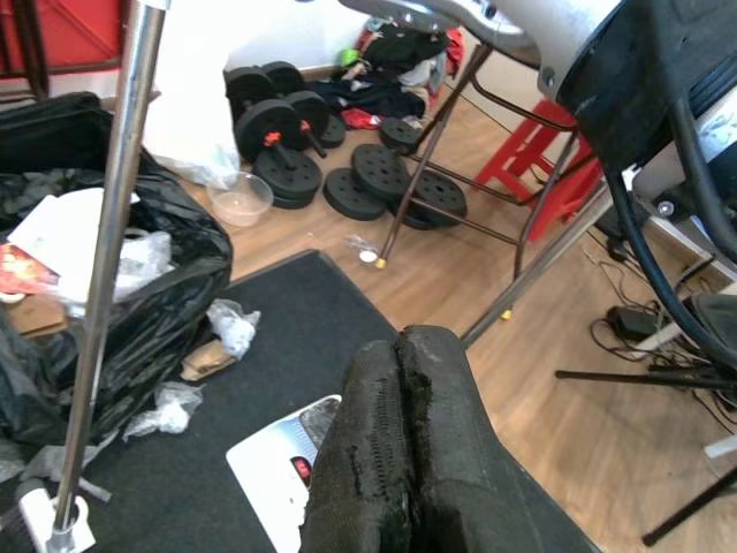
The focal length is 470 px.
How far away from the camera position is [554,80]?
0.21 meters

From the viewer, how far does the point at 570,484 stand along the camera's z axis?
105.0 cm

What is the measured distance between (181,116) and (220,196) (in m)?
0.20

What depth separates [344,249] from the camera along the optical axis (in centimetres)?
121.0

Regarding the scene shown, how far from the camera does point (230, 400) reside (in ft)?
2.71

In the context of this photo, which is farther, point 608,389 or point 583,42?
point 608,389

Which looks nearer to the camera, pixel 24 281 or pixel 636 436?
pixel 24 281

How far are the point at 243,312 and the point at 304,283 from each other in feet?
0.55

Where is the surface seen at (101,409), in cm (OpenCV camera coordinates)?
(-40.3, 19.8, 67.7)

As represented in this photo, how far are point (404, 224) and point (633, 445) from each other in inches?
33.53

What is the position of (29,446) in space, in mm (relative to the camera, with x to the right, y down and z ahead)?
(-497, 246, 661)

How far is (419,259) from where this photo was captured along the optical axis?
1312 millimetres

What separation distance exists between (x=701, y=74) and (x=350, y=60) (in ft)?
5.51

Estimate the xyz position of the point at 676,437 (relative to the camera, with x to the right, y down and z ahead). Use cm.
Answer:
(83.6, 45.2, 129.0)

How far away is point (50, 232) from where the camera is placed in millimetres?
693

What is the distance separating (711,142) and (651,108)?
0.02 m

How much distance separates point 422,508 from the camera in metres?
0.06

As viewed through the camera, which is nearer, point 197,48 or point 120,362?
point 120,362

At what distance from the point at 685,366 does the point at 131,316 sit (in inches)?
60.53

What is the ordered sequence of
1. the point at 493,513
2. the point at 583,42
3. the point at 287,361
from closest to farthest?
the point at 493,513
the point at 583,42
the point at 287,361

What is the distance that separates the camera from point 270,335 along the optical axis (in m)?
0.94

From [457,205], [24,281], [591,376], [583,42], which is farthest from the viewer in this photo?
[457,205]

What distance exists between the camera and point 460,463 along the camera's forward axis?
0.06m
